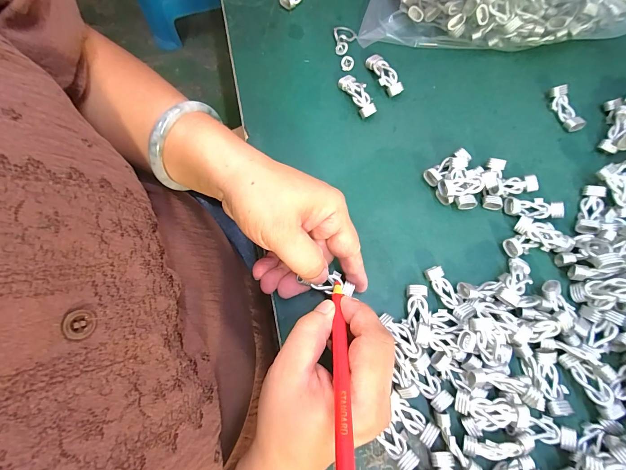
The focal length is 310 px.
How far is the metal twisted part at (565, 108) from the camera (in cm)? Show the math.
Opposite edges: (554, 86), (576, 131)
True span ≈ 4.6 cm
Span in the image = √((576 − 554)² + (131 − 86)²) = 50 px
Depth = focal length × true span ÷ span in the image = 310 × 4.6 ÷ 50 = 28.5 cm
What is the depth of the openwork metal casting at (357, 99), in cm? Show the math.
Opposite edges: (344, 76), (373, 114)
True span ≈ 4.5 cm
Span in the image = √((373 − 344)² + (114 − 76)²) = 48 px
Depth = focal length × true span ÷ span in the image = 310 × 4.5 ÷ 48 = 29.1 cm
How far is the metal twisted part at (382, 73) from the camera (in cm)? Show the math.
Opposite edges: (370, 56), (399, 94)
True span ≈ 4.5 cm
Span in the image = √((399 − 370)² + (94 − 56)²) = 48 px
Depth = focal length × true span ÷ span in the image = 310 × 4.5 ÷ 48 = 29.1 cm
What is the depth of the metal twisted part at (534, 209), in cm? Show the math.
Opposite edges: (503, 207), (564, 209)
True span ≈ 5.1 cm
Span in the image = √((564 − 503)² + (209 − 207)²) = 61 px
Depth = focal length × true span ÷ span in the image = 310 × 5.1 ÷ 61 = 25.9 cm
